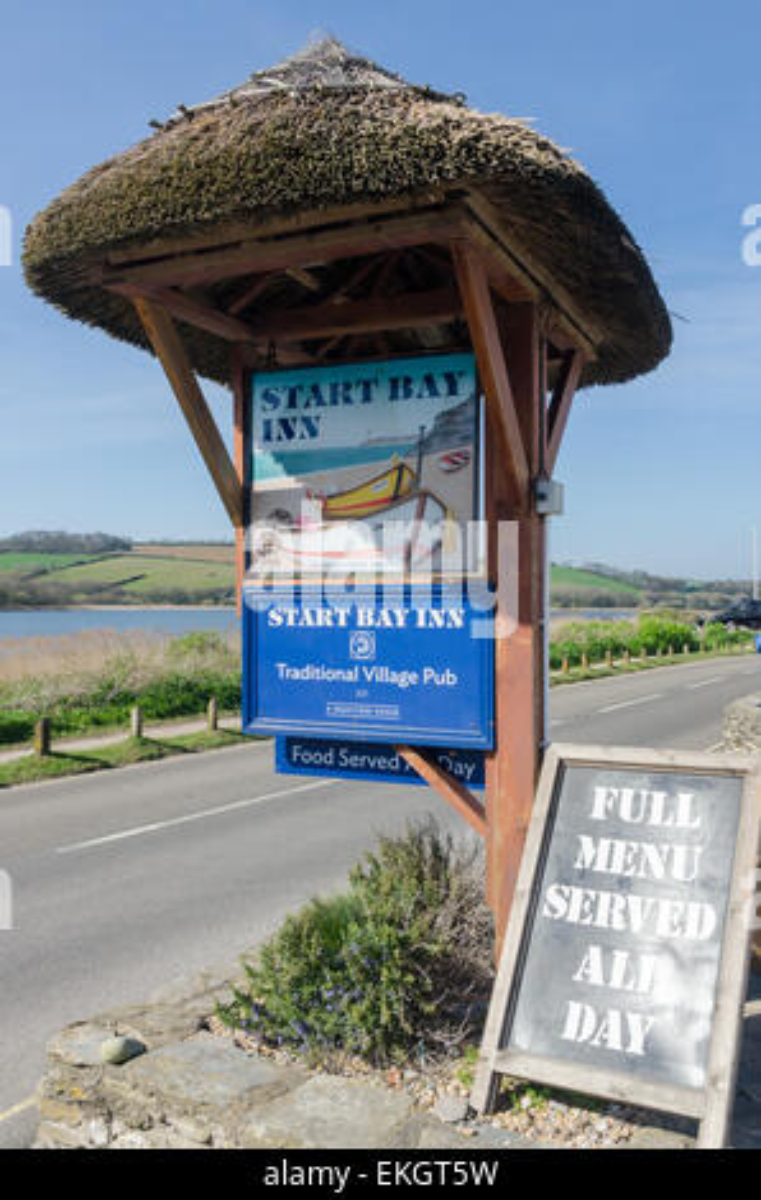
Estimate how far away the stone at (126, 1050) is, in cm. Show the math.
Endpoints: (101, 1061), (143, 1041)
Real span ~ 18.6 cm
Span in the image = sqrt((143 - 101)**2 + (1061 - 1041)**2) = 47 px
Focal length ~ 980 px
Distance = focal length * real span / span in the image = 980 * 18.6 / 47 = 387.8 cm
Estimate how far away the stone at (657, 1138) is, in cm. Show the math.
Endpoints: (630, 1137), (694, 1138)
Real span ~ 22.6 cm
Span in the image = sqrt((694 - 630)**2 + (1138 - 1137)**2) = 64 px
Distance = focal length * real span / span in the image = 980 * 22.6 / 64 = 346.1 cm
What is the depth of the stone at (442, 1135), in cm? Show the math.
Endpoints: (417, 1140), (473, 1141)
Real span ~ 19.0 cm
Span in the image = sqrt((473 - 417)**2 + (1141 - 1140)**2) = 56 px
Distance = focal length * real span / span in the image = 980 * 19.0 / 56 = 332.5 cm
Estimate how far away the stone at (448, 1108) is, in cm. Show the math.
Endpoints: (432, 1110), (468, 1110)
Real span ~ 13.4 cm
Span in the image = 468 - 432 = 36 px
Distance = focal length * real span / span in the image = 980 * 13.4 / 36 = 364.8 cm
